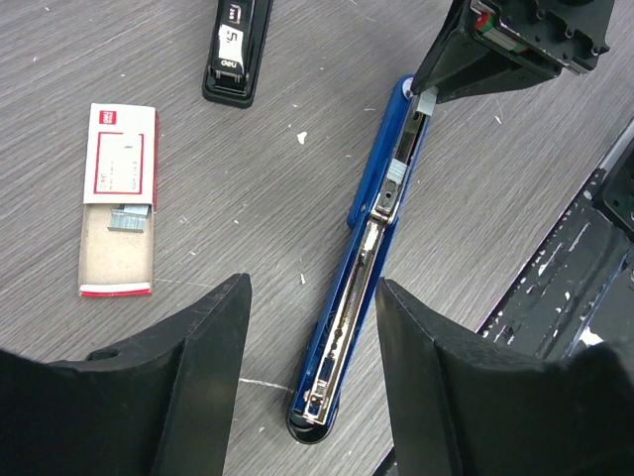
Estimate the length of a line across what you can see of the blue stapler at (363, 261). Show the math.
Actual size ≈ 2.5 cm
Edges: (343, 255), (381, 267)
Size in pixels = √((381 - 343)² + (267 - 255)²) = 40 px
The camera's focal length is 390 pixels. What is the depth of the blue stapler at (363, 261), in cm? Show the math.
Depth = focal length × actual size / size in pixels = 390 × 2.5 / 40 = 24.4 cm
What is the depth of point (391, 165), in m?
0.267
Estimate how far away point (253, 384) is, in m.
0.231
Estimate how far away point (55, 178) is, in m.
0.237
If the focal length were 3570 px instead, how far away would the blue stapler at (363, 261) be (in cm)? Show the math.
Depth = focal length × actual size / size in pixels = 3570 × 2.5 / 40 = 223.1 cm
